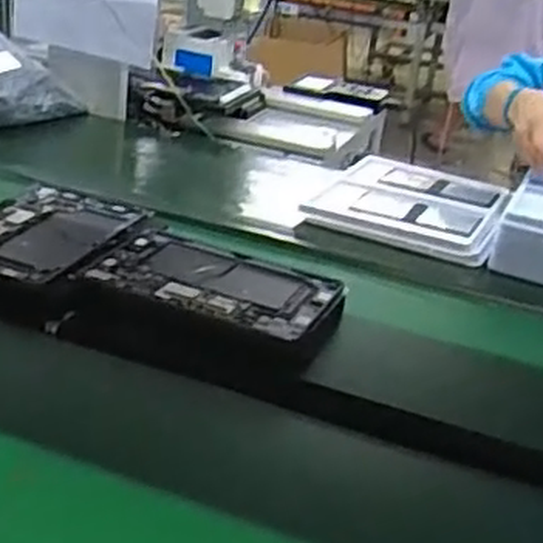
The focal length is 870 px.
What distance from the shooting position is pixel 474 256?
1.181 metres

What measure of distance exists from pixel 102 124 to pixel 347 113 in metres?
0.614

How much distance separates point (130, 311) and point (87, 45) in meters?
0.855

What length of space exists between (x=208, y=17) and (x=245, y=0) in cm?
8.1

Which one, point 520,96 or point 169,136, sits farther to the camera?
point 169,136

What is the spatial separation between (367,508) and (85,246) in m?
0.435

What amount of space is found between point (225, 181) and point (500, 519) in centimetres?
100.5

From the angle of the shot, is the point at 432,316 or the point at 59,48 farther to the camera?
the point at 59,48

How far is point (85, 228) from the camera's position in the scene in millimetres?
1050

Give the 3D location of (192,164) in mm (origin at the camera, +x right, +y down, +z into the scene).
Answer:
(-149, -201, 1636)

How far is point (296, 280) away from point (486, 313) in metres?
0.273

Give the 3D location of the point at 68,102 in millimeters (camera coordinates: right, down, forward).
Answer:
(-358, -298, 1526)

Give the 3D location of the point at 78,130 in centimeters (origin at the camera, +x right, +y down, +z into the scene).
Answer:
(-34.9, -25.4, 155.6)

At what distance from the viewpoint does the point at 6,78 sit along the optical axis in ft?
4.680

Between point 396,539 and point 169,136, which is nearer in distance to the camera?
point 396,539

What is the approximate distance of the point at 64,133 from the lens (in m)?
1.530

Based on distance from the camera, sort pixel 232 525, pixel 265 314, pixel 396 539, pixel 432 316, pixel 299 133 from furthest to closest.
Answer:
pixel 299 133 → pixel 432 316 → pixel 265 314 → pixel 396 539 → pixel 232 525

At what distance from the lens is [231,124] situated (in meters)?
1.724

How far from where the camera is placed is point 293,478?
83.6 centimetres

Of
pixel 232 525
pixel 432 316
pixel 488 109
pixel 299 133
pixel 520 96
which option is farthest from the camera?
pixel 299 133

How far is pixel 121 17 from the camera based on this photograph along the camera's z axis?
4.972ft

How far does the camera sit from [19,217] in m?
1.060

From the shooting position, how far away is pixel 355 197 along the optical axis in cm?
139.2
